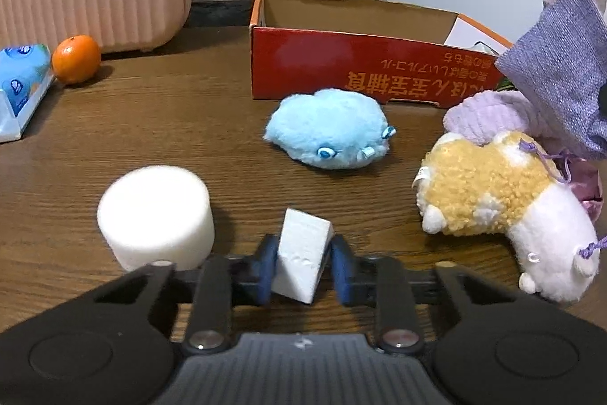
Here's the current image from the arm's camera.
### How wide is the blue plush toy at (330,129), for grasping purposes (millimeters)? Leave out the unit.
83

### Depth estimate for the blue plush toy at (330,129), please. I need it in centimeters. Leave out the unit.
21.4

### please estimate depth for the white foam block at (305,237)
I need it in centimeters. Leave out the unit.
13.7

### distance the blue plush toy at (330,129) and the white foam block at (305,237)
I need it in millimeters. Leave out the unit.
94

